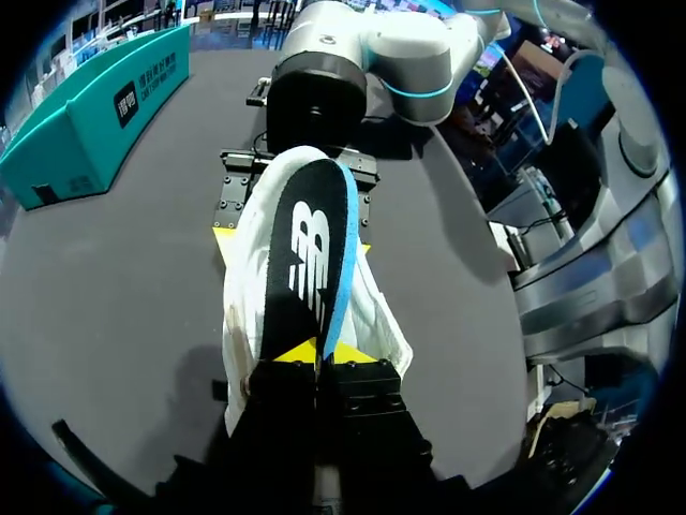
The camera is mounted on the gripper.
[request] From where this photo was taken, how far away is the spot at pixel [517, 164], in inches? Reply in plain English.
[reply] The range from the camera to the spot at pixel [517, 164] is 59.7 inches.
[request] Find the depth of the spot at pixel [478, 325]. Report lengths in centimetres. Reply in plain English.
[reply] Seen from the camera, the spot at pixel [478, 325] lies at a depth of 24.8 centimetres.
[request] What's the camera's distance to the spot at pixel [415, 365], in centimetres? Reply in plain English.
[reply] Looking through the camera, the spot at pixel [415, 365] is about 20.3 centimetres away.
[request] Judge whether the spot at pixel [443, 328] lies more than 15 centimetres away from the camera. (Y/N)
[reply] Y
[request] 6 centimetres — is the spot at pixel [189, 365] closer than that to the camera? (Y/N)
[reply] N
